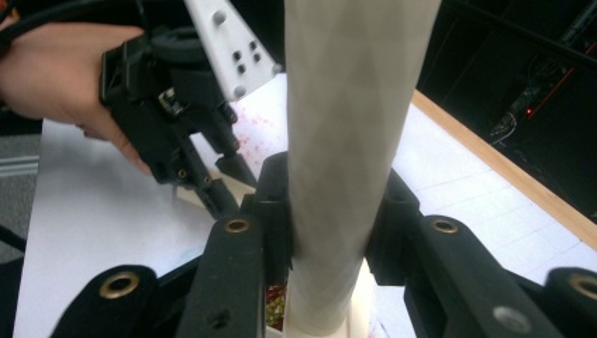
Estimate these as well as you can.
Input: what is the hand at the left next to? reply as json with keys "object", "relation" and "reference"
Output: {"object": "hand", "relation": "next to", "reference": "black gripper on the left"}
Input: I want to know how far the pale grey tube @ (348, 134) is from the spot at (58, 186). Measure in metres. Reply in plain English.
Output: Best guess: 0.274 metres.
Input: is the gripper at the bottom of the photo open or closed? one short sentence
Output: it's closed around an object, with its fingers held apart by it.
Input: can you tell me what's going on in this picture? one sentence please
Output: a close-up view from a gripper over a white table, with its black fingers around a pale patterned cylinder, while a hand and another black gripper are off to the left.
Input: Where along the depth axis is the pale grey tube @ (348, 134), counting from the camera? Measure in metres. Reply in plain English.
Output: 0.057 metres or so.
